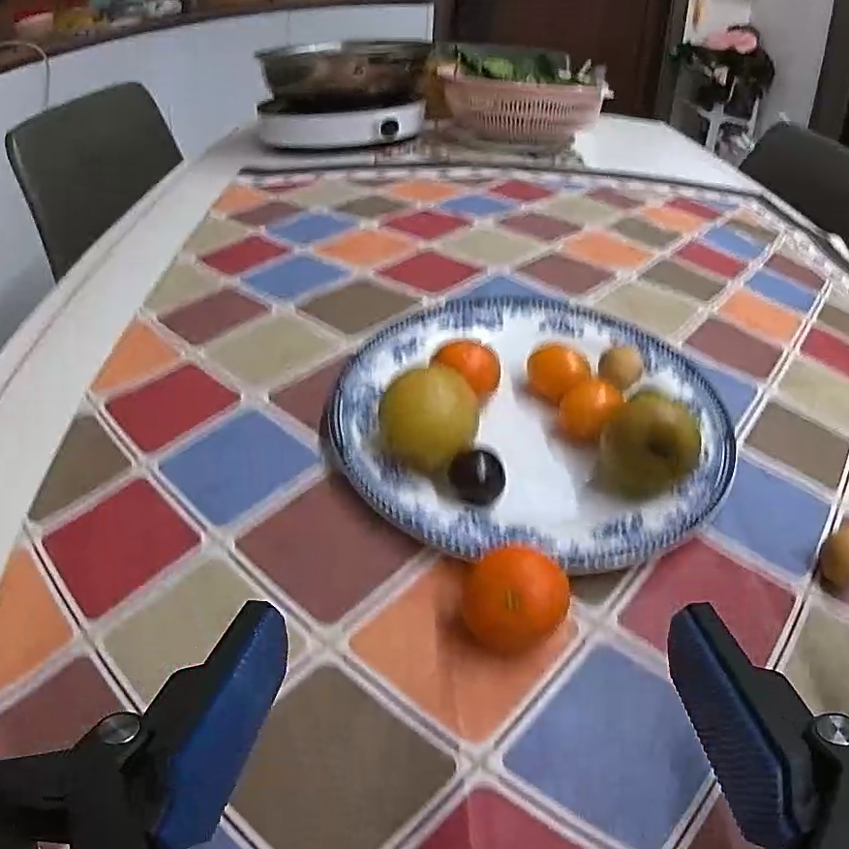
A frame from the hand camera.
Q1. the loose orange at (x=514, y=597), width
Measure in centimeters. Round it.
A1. 4 cm

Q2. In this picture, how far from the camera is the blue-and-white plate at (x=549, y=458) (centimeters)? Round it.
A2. 30 cm

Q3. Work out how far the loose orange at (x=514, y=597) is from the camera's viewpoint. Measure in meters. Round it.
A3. 0.20 m

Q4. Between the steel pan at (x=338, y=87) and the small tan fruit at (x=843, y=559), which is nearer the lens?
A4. the small tan fruit

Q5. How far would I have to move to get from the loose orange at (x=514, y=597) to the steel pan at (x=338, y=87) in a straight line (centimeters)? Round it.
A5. 73 cm

